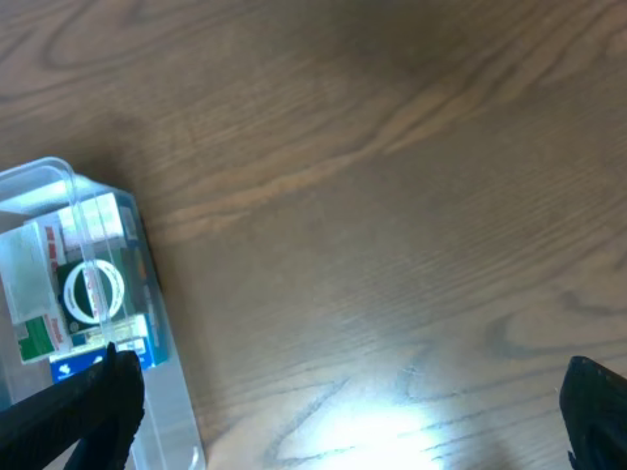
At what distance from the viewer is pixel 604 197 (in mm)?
353

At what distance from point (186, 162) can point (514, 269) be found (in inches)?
13.21

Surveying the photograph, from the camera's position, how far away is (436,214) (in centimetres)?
38.5

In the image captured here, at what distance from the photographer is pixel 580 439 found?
0.084 metres

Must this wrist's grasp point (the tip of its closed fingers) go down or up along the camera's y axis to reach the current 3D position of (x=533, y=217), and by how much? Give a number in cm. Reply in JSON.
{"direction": "up", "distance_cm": 5.0}

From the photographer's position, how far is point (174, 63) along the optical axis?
1.488 feet

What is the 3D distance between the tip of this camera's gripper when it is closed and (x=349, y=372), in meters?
0.315

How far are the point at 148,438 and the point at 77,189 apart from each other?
0.228 meters

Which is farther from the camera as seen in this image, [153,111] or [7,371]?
[153,111]

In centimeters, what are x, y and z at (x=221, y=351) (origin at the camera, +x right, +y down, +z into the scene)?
(-8.9, 11.4, 42.3)

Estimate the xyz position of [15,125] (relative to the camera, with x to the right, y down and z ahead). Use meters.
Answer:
(-0.325, -0.120, 0.490)

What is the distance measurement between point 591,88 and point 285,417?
16.38 inches

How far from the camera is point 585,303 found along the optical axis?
13.84 inches

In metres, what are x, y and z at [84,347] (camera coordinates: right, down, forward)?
(-0.203, 0.101, 0.395)

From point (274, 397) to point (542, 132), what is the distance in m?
0.352

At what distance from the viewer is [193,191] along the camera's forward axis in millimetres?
440

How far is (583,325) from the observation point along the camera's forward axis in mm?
351

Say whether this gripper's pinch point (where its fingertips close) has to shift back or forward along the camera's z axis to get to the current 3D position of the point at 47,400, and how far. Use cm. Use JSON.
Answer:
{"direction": "back", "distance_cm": 1.8}

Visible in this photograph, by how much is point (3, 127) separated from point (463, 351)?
53.9 centimetres

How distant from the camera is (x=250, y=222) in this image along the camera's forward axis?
16.72 inches

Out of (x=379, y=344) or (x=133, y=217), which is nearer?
(x=379, y=344)

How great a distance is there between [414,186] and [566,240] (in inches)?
5.66

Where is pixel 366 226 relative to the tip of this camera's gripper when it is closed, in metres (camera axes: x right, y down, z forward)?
(0.042, -0.042, 0.305)

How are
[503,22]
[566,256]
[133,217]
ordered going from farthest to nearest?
[133,217], [503,22], [566,256]

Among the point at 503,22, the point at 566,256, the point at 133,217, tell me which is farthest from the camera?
the point at 133,217

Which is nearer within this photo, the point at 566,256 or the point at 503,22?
the point at 566,256

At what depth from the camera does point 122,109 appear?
0.464 m
